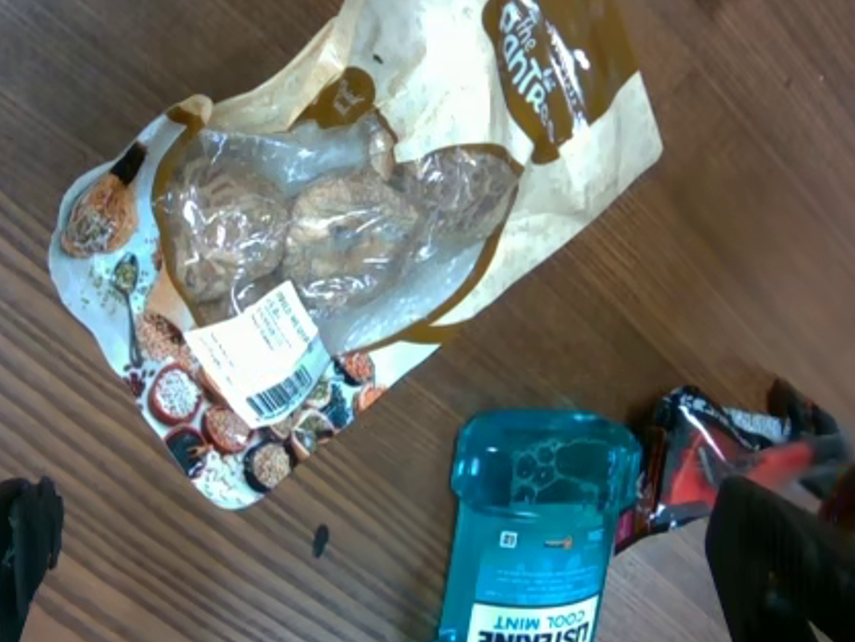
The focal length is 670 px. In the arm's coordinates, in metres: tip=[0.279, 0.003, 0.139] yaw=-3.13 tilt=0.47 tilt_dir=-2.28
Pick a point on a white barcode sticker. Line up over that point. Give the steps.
White barcode sticker: pixel (261, 351)
Spot straight below the gripper: (254, 344)
Offset right in the picture ≈ 0.003 m
Offset up in the picture ≈ -0.003 m
Picture right, in the arm's axes = (cos(yaw), sin(yaw)) = (cos(-3.13), sin(-3.13)) = (-1.000, -0.012)
Picture up, in the arm's axes = (-sin(yaw), cos(yaw)) = (0.012, -1.000)
Move = offset right × picture right + offset up × picture up = 0.003 × (-1.000, -0.012) + (-0.003) × (0.012, -1.000) = (-0.003, 0.003) m
Goal = tip + move = (0.279, 0.003) + (-0.003, 0.003) = (0.276, 0.006) m
Distance to move = √((-0.003)² + 0.003²) = 0.004 m
Already lined up (within 0.02 m)? 0.004 < 0.02, so yes
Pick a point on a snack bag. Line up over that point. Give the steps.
Snack bag: pixel (320, 214)
Spot straight below the gripper: (254, 344)
Offset right in the picture ≈ 0.020 m
Offset up in the picture ≈ 0.042 m
Picture right, in the arm's axes = (cos(yaw), sin(yaw)) = (cos(-3.13), sin(-3.13)) = (-1.000, -0.012)
Picture up, in the arm's axes = (-sin(yaw), cos(yaw)) = (0.012, -1.000)
Move = offset right × picture right + offset up × picture up = 0.020 × (-1.000, -0.012) + 0.042 × (0.012, -1.000) = (-0.019, -0.042) m
Goal = tip + move = (0.279, 0.003) + (-0.019, -0.042) = (0.260, -0.039) m
Distance to move = √((-0.019)² + (-0.042)²) = 0.046 m
Already lined up (within 0.02 m)? 0.046 ≥ 0.02, so no
